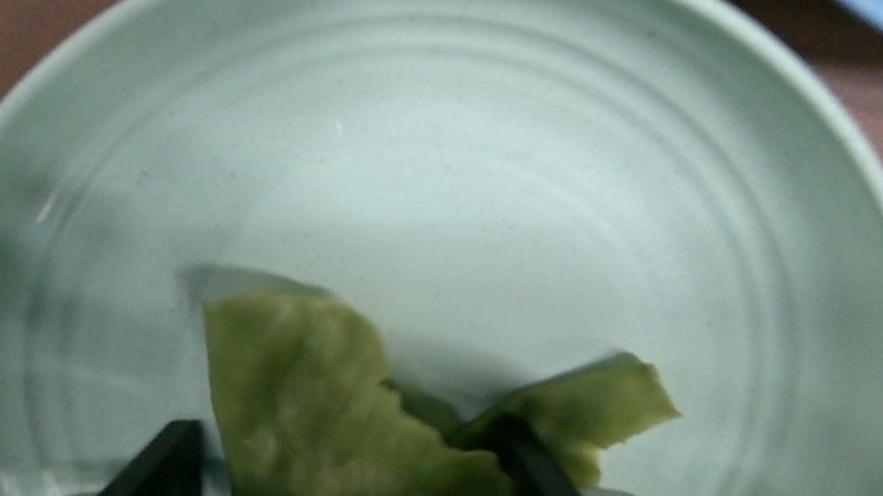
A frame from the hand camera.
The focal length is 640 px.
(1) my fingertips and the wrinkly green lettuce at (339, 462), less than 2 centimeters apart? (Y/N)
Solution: N
